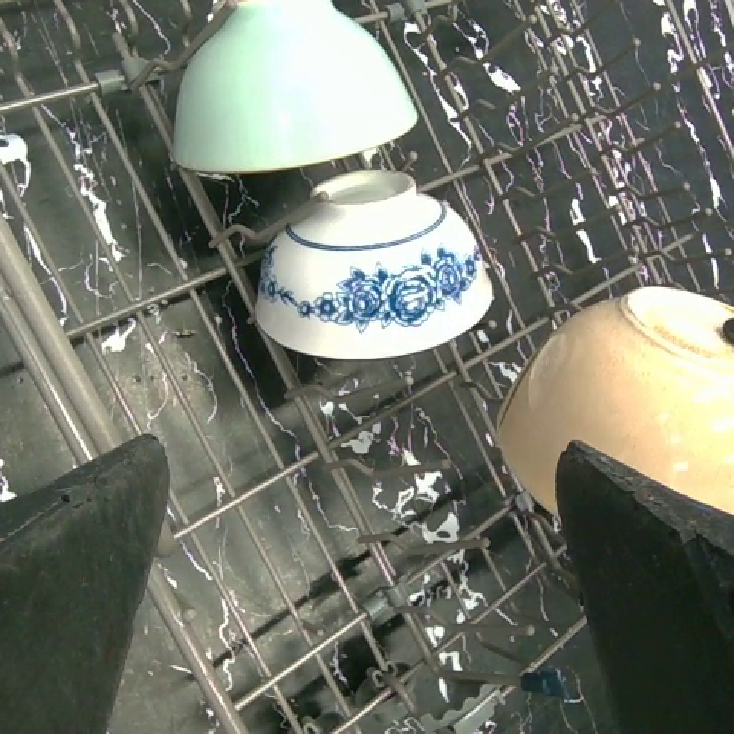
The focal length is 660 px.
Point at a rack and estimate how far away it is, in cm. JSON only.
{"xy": [361, 589], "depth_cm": 39.3}
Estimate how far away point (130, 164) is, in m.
0.362
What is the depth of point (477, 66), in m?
0.485
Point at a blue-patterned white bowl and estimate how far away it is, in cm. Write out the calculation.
Location: (375, 289)
Opposite edges: (263, 264), (482, 264)
Size in pixels = 482 - 263 = 219 px
Real size ≈ 9.8 cm
Distance = focal length · real size / size in pixels = 660 · 9.8 / 219 = 29.5 cm
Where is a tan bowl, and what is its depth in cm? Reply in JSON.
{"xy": [636, 383], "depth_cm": 21.3}
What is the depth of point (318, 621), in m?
0.378
